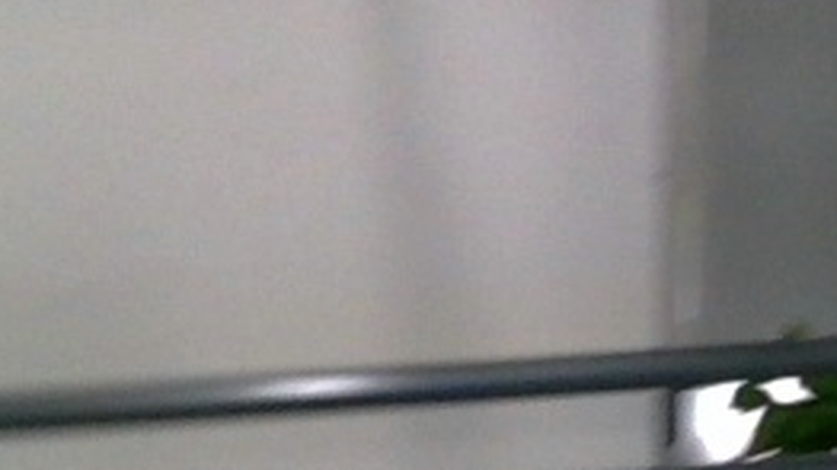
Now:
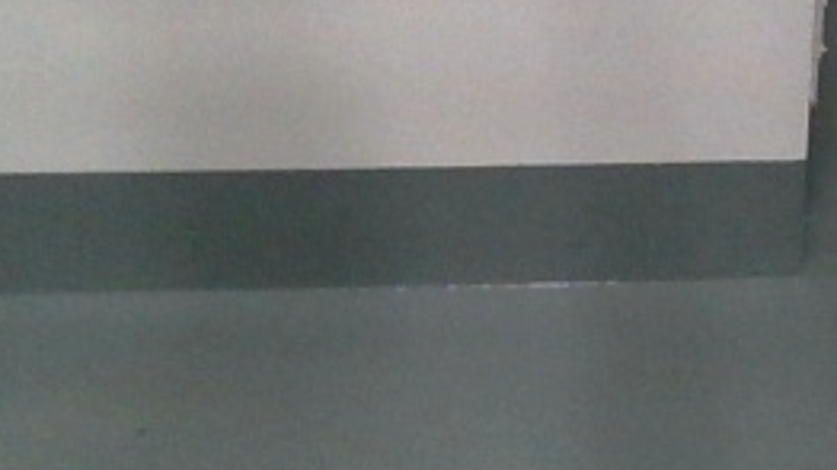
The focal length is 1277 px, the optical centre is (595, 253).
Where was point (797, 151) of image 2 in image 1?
out of view
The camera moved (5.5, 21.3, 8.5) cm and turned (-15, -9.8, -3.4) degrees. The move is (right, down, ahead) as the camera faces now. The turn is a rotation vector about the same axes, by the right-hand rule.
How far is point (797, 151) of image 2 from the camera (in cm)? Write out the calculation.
Match in image 1: out of view, so can't triangulate
Depth ≈ 111.2 cm
